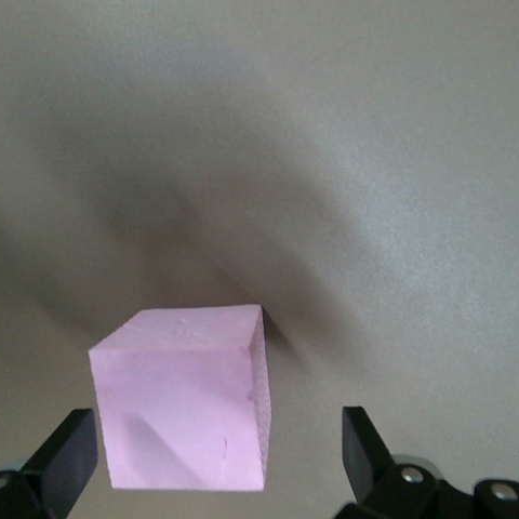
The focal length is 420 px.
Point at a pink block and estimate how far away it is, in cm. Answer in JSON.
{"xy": [182, 386], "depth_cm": 15.7}
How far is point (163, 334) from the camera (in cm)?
17.2
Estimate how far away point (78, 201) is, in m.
0.210
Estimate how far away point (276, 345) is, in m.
0.210
